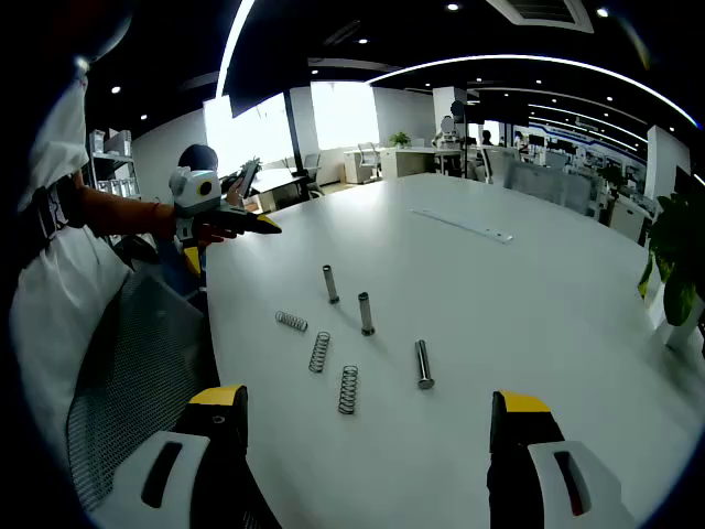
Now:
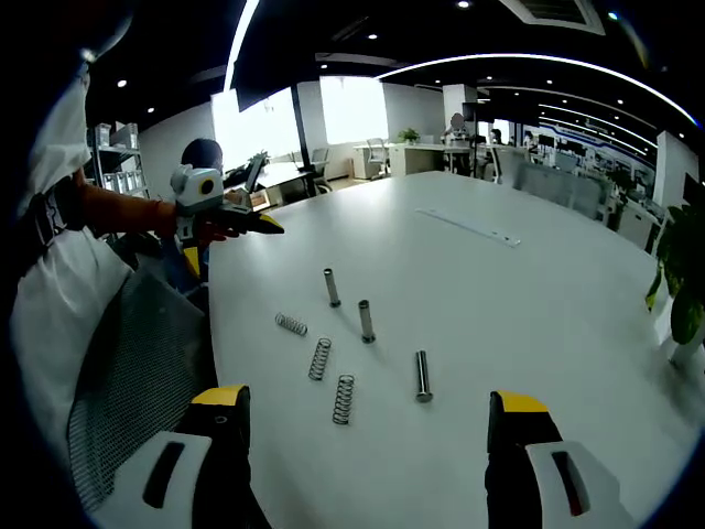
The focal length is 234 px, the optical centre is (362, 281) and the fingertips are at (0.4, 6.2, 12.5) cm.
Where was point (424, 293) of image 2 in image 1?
[421, 288]
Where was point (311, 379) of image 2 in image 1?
[311, 372]
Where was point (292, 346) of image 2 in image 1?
[292, 342]
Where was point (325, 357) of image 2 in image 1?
[324, 350]
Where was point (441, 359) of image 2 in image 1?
[440, 348]
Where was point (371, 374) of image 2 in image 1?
[372, 365]
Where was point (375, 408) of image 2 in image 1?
[377, 398]
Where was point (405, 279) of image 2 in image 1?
[402, 275]
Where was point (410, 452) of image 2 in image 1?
[414, 439]
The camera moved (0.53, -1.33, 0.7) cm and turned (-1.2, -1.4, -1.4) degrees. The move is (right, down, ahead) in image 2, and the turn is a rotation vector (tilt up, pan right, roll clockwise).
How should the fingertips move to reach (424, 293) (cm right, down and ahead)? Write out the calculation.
In image 1: (421, 288)
Lens distortion: small
With the camera's turn undone = (421, 288) rotated by (1.2, 1.4, 1.4) degrees = (427, 285)
Shift in y = 285 - 293 = -8 px, too small to triangulate
Depth: about 33.5 cm
Right of the camera: about 9.1 cm
Down from the camera: about 1.7 cm
From the fingertips = (right, down, depth) - fingertips = (9.1, 1.7, 33.5) - (0.4, 6.2, 12.5) = (8.7, -4.5, 21.0) cm
Between the fingers? no
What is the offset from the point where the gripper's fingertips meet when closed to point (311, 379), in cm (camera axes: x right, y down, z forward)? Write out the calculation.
In image 1: (311, 372)
Lens distortion: too large to triangulate
Depth: about 23.6 cm
Right of the camera: about -5.6 cm
Down from the camera: about 10.7 cm
From the fingertips = (right, down, depth) - fingertips = (-5.6, 10.7, 23.6) - (0.4, 6.2, 12.5) = (-6.0, 4.5, 11.1) cm
Between the fingers? no
